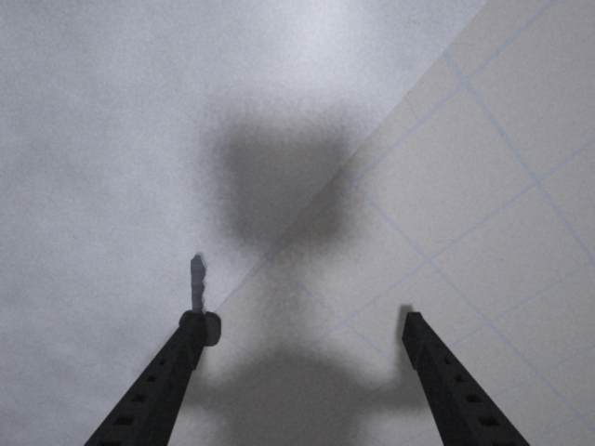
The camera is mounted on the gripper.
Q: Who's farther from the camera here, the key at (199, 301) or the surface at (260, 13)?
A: the key at (199, 301)
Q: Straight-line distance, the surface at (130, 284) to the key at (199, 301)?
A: roughly 31 millimeters
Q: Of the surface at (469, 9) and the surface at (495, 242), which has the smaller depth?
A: the surface at (469, 9)
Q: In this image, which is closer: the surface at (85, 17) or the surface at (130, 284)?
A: the surface at (85, 17)
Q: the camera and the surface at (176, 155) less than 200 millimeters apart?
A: yes
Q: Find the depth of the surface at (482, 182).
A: roughly 102 millimeters
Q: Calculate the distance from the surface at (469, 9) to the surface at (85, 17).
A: roughly 112 millimeters
